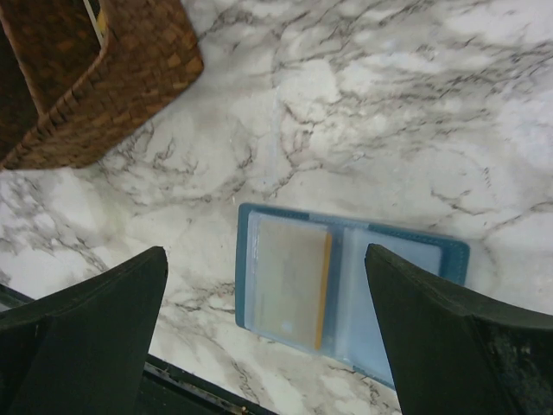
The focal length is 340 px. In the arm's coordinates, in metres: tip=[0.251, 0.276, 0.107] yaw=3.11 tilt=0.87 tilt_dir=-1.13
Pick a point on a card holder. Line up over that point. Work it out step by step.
Card holder: at (302, 293)
Where the gripper would land: (333, 224)
Offset right in the picture ≈ -0.019 m
Offset up in the picture ≈ -0.049 m
Picture right, in the arm's axes = (cos(yaw), sin(yaw)) = (cos(3.11), sin(3.11)) = (-1.000, 0.032)
Picture up, in the arm's axes = (-sin(yaw), cos(yaw)) = (-0.032, -1.000)
Move = offset right × picture right + offset up × picture up = -0.019 × (-1.000, 0.032) + (-0.049) × (-0.032, -1.000) = (0.021, 0.048) m
Target = tip + move = (0.251, 0.276) + (0.021, 0.048) = (0.272, 0.324) m
Length of the move = √(0.021² + 0.048²) = 0.052 m
Lined up to begin with (within 0.02 m)? 0.052 ≥ 0.02, so no
